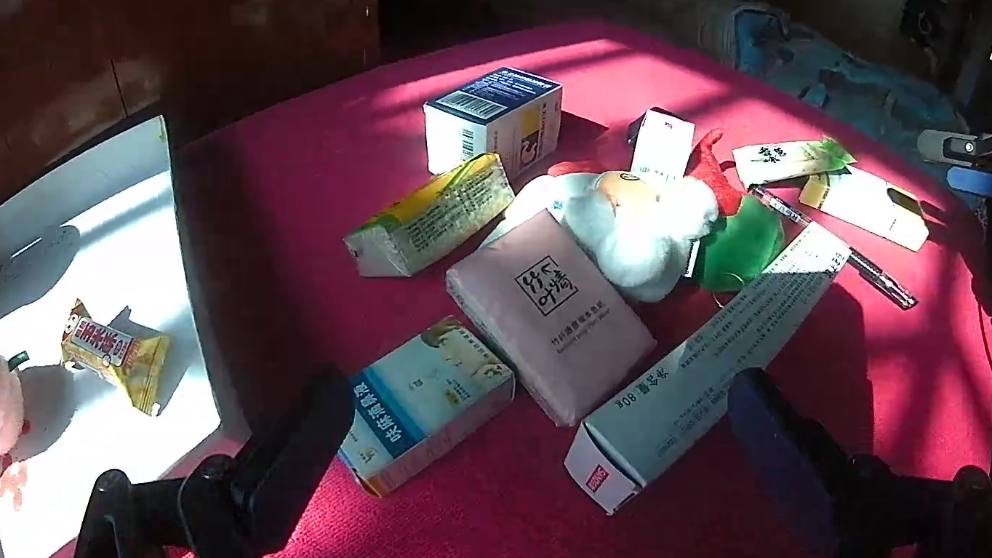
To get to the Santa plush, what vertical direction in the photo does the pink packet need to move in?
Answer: up
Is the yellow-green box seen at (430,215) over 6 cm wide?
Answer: no
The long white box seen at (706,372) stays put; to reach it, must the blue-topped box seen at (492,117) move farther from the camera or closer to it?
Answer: closer
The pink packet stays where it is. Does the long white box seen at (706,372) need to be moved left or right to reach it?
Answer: left
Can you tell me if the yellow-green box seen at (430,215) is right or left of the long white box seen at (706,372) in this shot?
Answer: left
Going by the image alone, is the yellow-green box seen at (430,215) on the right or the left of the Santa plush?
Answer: left
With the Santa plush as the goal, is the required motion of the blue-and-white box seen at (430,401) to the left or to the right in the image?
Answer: right
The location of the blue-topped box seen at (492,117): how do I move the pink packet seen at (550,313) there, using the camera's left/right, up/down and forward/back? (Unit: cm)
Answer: 3.1 cm left, 9.5 cm up, 8.3 cm forward
